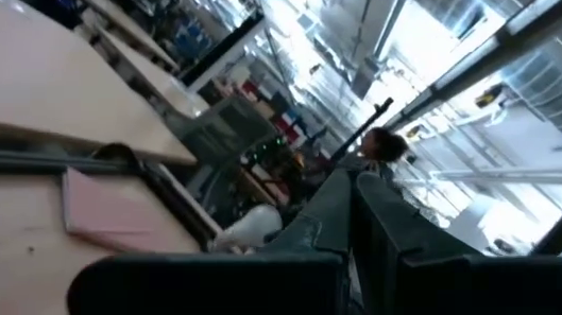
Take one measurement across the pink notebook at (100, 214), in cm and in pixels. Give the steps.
Actual size ≈ 18.1 cm
Endpoints: (63, 197), (166, 246)
Size in the image = √((166 − 63)² + (246 − 197)²) = 114 px
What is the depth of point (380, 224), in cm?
7.0
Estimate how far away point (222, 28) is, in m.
4.545
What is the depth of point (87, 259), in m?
0.423
